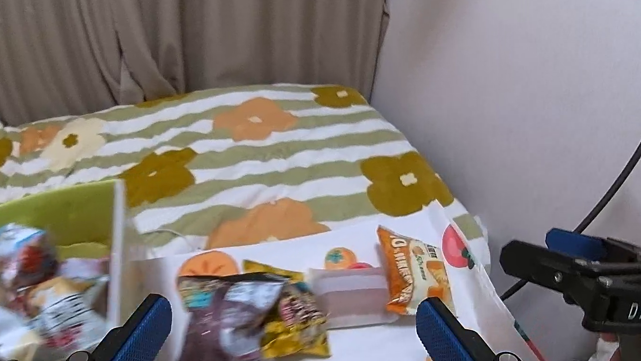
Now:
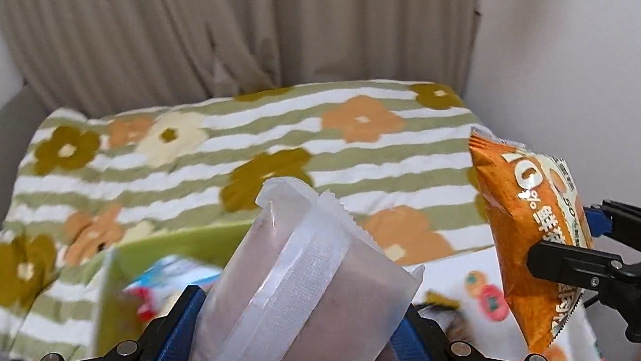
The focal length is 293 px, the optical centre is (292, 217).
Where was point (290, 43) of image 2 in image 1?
[193, 49]
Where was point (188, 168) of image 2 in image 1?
[83, 171]
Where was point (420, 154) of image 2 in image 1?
[311, 149]
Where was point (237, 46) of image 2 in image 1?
[141, 52]
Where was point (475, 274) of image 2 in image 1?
[341, 251]
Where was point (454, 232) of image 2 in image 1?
[340, 223]
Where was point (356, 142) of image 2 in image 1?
[244, 141]
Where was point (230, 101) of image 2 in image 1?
[131, 107]
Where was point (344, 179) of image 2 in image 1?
[226, 175]
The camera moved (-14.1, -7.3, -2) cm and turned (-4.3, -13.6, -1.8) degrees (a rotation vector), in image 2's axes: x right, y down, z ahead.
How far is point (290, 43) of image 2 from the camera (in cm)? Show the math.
In image 1: (193, 49)
Lens distortion: too large to triangulate
Estimated depth ≈ 111.0 cm
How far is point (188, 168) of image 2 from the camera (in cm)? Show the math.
In image 1: (83, 171)
Lens distortion: too large to triangulate
Estimated depth ≈ 94.1 cm
